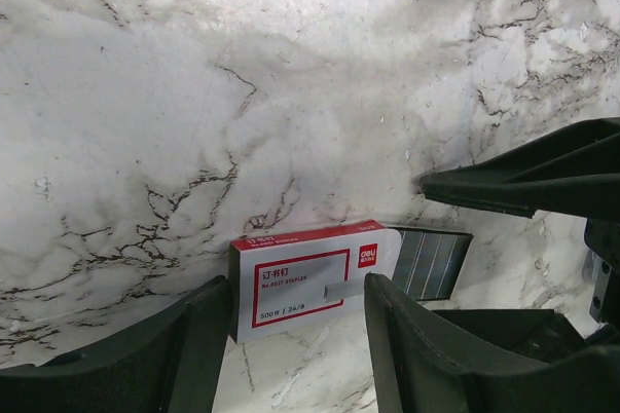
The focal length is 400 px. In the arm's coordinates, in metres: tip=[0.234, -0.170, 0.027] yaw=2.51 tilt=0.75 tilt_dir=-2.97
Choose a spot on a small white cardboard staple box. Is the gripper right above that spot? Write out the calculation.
Small white cardboard staple box: pixel (293, 280)
Where the gripper would land: (288, 275)
Error right in the picture ≈ 0.002 m
Error up in the picture ≈ -0.003 m
Picture right, in the arm's axes = (cos(yaw), sin(yaw)) = (cos(2.51), sin(2.51)) = (-0.807, 0.590)
Picture up, in the arm's axes = (-sin(yaw), cos(yaw)) = (-0.590, -0.807)
Move = error right × picture right + error up × picture up = 0.002 × (-0.807, 0.590) + (-0.003) × (-0.590, -0.807) = (0.000, 0.004) m
Goal = tip + move = (0.234, -0.170) + (0.000, 0.004) = (0.234, -0.166) m
Length of the move = √(0.000² + 0.004²) = 0.004 m
Lined up (within 0.02 m)? 0.004 < 0.02, so yes
